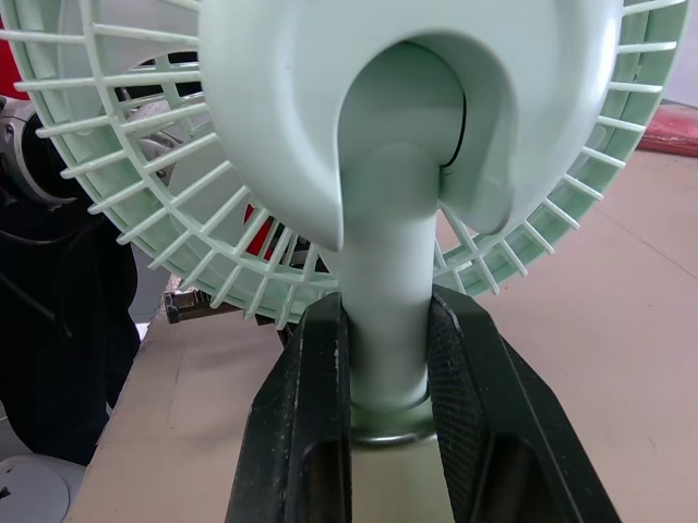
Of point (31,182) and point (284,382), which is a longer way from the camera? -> Point (31,182).
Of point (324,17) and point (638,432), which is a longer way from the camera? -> Point (638,432).
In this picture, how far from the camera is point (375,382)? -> 8.7 cm.
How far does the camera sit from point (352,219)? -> 6.9 cm.
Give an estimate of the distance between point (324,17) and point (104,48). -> 5.3 cm.
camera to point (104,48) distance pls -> 8.0 cm.
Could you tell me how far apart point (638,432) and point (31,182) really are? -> 38.9 cm.
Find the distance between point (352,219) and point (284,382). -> 2.8 cm.
